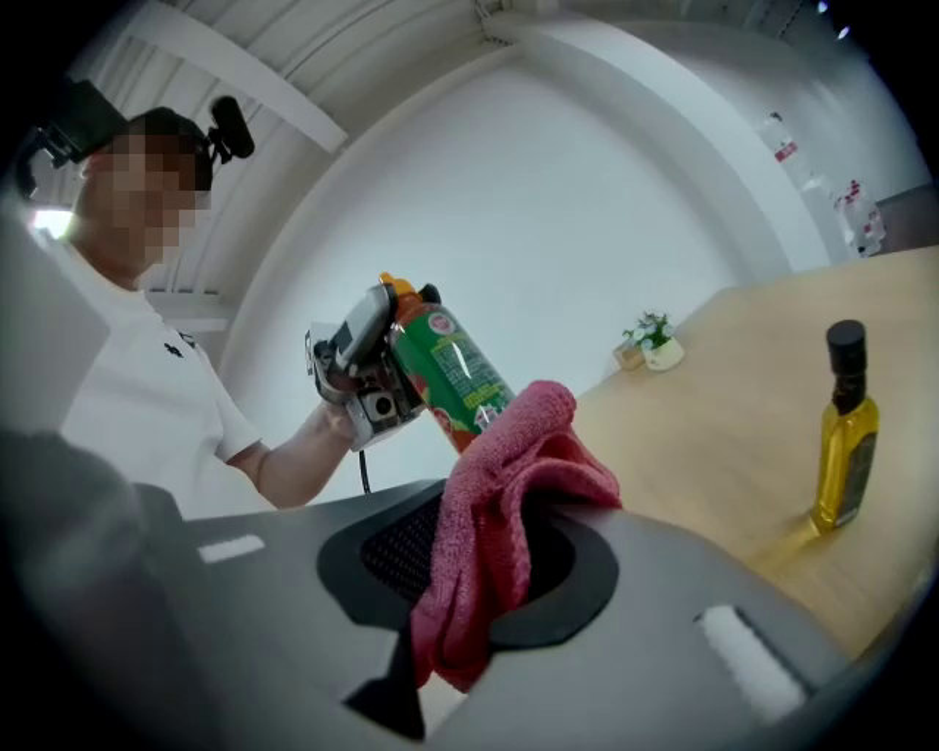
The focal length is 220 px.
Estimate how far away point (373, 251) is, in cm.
101.9
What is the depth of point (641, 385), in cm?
59.7
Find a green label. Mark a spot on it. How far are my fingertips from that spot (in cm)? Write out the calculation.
Where the fingertips would meet: pixel (457, 475), depth: about 10.7 cm
Green label: pixel (464, 392), depth: about 12.6 cm
Ahead = object depth - fingertip depth = 12.6 - 10.7 = 1.9 cm
Right of the fingertips: about 0.3 cm
Down from the fingertips: about -4.1 cm
Total distance = sqrt(ahead^2 + right^2 + down^2) = sqrt(1.9^2 + 0.3^2 + (-4.1)^2) = 4.5 cm
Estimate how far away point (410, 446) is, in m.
1.10
